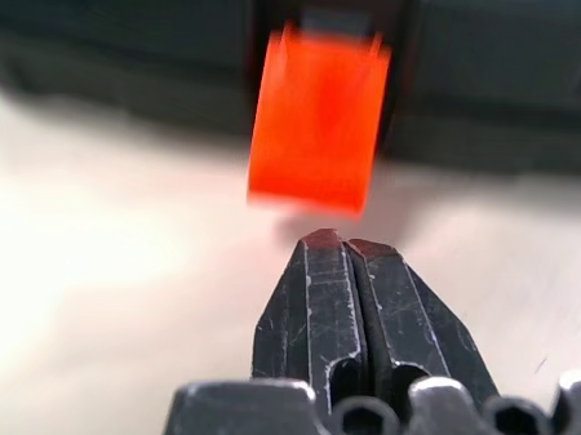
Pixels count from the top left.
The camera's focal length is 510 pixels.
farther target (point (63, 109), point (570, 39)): Point (63, 109).
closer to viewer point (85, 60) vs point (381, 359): Point (381, 359).
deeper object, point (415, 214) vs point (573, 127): Point (415, 214).
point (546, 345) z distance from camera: 12.1 cm.
